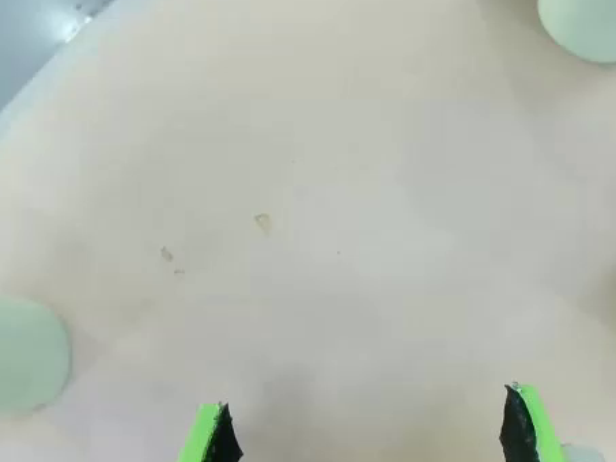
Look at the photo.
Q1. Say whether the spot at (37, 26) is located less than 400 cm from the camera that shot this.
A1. yes

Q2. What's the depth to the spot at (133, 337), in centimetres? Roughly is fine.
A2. about 27 cm

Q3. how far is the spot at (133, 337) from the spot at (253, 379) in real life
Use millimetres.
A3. about 77 mm

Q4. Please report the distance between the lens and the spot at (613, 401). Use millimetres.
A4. about 206 mm

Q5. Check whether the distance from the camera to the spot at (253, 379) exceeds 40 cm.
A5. no

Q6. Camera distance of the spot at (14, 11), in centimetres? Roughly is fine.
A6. about 170 cm

